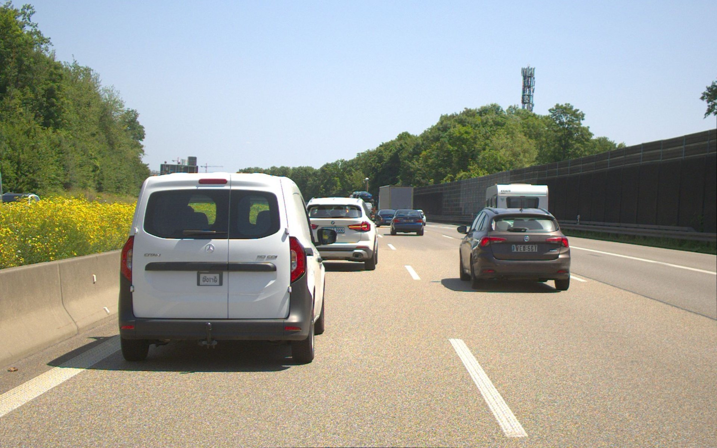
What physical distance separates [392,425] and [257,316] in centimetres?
219

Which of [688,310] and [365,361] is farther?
[688,310]

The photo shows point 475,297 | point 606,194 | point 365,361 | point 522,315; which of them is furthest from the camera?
point 606,194

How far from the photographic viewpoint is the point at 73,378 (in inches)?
441

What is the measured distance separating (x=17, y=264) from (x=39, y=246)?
2070 millimetres

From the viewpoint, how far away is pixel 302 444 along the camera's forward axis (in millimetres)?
8311

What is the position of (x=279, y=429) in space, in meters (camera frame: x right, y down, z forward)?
(-0.53, 1.43, 8.77)

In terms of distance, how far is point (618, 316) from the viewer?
715 inches

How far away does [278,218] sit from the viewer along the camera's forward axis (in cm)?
1069

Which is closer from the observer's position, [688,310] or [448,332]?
[448,332]

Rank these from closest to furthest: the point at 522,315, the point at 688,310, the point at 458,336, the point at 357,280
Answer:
the point at 458,336 → the point at 522,315 → the point at 688,310 → the point at 357,280

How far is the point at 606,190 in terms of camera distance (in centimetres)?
7706

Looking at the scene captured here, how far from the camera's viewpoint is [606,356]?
13275 mm

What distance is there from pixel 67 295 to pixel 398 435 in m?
6.57

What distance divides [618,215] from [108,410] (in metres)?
66.0

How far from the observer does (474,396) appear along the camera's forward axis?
1043 cm

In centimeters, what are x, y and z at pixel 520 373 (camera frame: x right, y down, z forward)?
(153, 142, 1188)

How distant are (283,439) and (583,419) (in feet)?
7.62

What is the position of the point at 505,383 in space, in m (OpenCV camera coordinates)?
(1.31, 1.42, 11.17)

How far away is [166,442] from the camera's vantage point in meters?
8.28

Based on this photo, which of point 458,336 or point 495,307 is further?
point 495,307

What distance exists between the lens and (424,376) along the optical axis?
38.2 feet

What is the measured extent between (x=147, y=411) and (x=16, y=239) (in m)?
4.30
